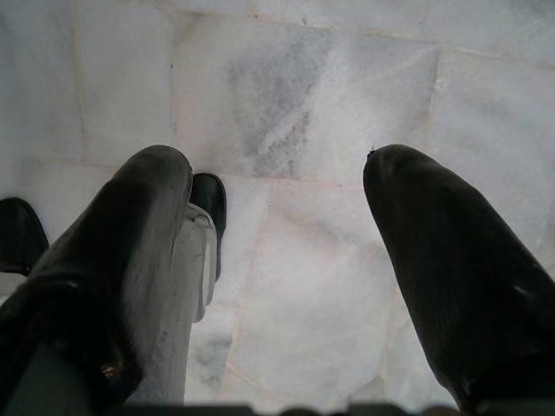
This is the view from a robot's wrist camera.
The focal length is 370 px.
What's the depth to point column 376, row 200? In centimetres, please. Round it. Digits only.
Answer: 9
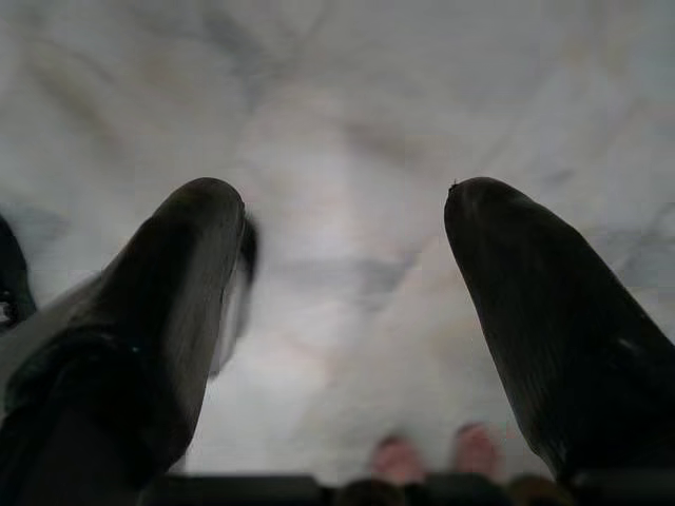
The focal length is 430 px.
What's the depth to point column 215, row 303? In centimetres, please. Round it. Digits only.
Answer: 8
